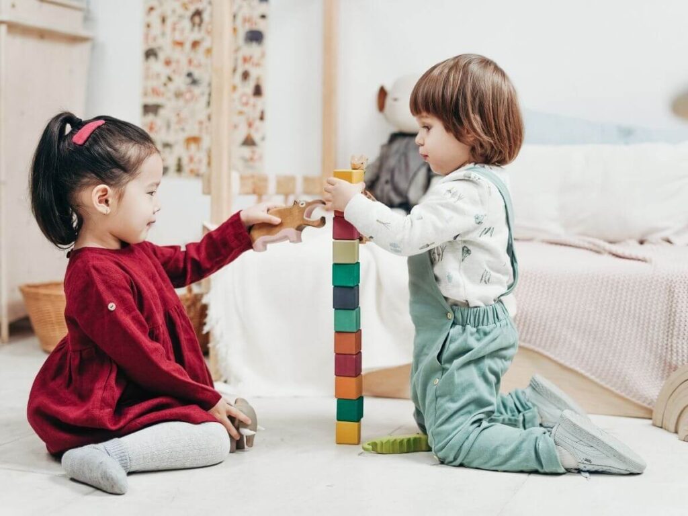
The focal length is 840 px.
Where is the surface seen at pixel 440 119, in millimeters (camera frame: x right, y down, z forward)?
(165, -236, 1430)

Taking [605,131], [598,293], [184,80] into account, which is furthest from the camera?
[184,80]

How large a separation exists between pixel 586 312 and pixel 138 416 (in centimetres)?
95

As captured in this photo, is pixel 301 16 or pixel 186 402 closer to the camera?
pixel 186 402

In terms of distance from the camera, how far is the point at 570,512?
46.1 inches

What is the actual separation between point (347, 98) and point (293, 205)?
130 centimetres

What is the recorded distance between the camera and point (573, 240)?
2.06 metres

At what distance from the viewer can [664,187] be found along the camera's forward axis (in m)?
2.13

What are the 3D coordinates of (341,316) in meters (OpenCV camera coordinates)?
(0.00, 0.11, 1.50)

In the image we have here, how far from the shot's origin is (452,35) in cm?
257

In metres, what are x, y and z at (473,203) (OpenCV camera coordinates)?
(0.22, -0.09, 1.39)

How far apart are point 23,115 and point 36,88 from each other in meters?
0.10

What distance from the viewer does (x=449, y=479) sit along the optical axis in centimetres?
131

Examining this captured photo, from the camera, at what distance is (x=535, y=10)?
8.16 ft

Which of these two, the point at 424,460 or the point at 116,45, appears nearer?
the point at 424,460

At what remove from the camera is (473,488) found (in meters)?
1.26

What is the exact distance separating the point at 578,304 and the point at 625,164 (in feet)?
1.86

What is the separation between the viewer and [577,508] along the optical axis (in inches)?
46.7

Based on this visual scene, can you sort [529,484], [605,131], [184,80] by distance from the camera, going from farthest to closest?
[184,80] → [605,131] → [529,484]

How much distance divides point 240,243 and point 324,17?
1.33 metres

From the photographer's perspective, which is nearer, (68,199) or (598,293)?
(68,199)

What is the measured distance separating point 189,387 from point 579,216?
3.96ft

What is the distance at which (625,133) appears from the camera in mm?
2361
